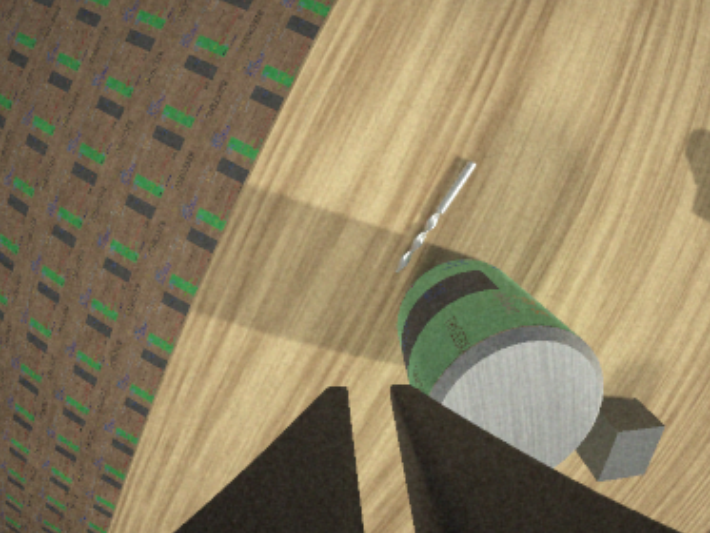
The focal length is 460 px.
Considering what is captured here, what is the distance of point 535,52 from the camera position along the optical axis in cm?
22.5

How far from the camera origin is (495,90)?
0.758 feet

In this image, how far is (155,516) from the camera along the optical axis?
30.9cm

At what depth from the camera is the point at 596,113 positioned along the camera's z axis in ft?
0.77

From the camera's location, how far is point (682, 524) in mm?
328

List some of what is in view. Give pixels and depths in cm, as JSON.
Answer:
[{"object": "block", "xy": [621, 440], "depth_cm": 24.4}, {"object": "can", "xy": [499, 358], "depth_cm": 15.0}]

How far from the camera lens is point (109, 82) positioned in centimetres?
100.7

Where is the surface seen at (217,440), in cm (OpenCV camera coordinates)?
(-9.0, 12.1, 28.6)

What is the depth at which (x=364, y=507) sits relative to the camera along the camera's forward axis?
30.1 centimetres

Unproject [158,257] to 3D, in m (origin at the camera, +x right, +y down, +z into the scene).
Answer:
(-0.513, -0.011, 1.124)

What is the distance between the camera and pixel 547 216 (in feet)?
0.82

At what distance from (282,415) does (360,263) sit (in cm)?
11.2
